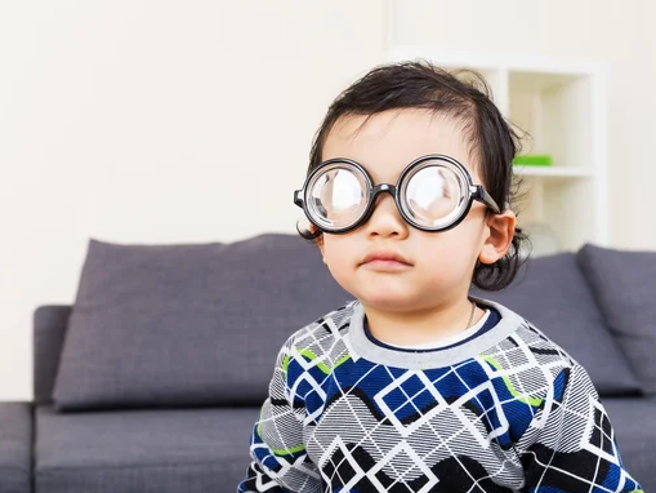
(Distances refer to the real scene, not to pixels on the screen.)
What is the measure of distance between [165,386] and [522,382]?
4.54ft

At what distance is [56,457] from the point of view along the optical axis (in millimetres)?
1729

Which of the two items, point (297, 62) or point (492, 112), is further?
point (297, 62)

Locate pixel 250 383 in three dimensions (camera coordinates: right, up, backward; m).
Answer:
(-0.17, -0.31, -2.21)

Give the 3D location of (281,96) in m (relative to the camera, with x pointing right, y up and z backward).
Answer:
(-0.15, 0.49, -3.21)

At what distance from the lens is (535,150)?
140 inches

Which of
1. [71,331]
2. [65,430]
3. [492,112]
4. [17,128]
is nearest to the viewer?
[492,112]

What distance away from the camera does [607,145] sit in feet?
11.7

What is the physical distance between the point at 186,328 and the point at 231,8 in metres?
1.35

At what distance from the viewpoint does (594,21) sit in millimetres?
3677

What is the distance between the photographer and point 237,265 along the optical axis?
2366mm

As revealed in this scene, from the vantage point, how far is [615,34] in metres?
3.71

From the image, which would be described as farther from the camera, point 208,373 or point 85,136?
point 85,136

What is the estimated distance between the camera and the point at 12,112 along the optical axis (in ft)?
9.84

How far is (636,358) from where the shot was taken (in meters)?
2.44

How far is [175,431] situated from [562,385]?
112 cm

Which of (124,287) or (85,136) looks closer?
(124,287)

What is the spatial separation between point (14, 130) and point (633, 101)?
2.25 m

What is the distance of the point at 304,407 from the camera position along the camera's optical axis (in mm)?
1010

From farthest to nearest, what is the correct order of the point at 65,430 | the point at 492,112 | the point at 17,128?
the point at 17,128
the point at 65,430
the point at 492,112

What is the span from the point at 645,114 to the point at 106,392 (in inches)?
97.1

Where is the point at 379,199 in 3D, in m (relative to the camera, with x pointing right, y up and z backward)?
(0.05, 0.04, -0.90)

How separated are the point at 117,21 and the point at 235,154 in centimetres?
55
